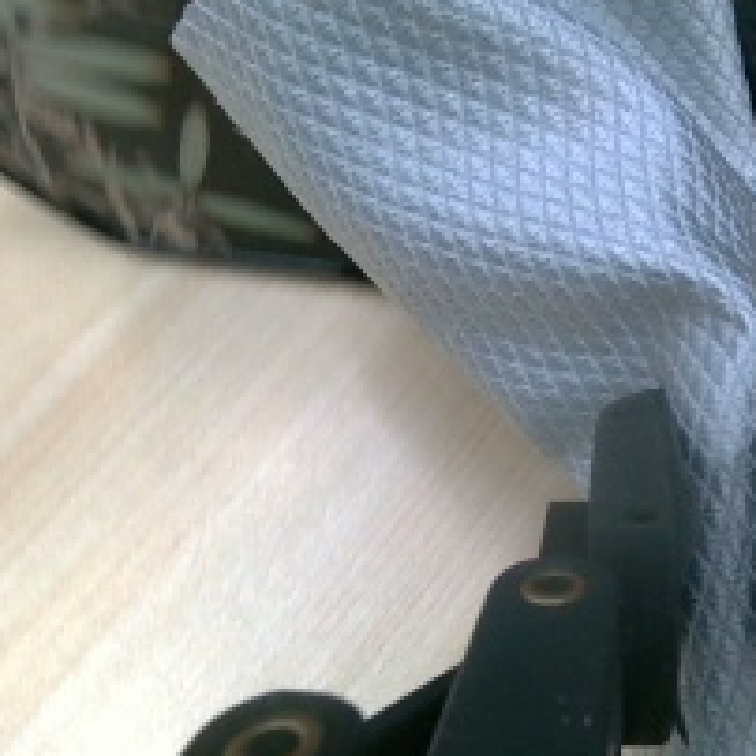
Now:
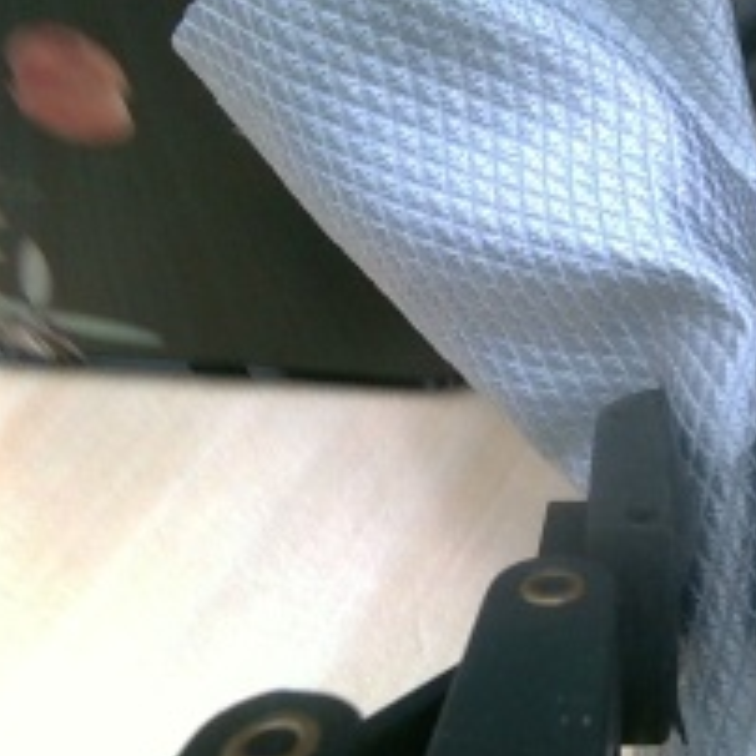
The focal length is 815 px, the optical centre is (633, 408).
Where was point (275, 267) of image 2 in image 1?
hidden
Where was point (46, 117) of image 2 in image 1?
out of view
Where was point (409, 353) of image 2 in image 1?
hidden
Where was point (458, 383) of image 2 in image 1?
hidden
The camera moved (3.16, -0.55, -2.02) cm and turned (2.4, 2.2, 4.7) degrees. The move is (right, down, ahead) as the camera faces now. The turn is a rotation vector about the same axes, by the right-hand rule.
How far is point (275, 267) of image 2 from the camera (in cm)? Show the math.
Same point in image 1: hidden, so can't triangulate
Estimated depth ≈ 15.0 cm
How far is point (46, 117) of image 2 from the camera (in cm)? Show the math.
Same point in image 1: out of view, so can't triangulate
Estimated depth ≈ 11.9 cm
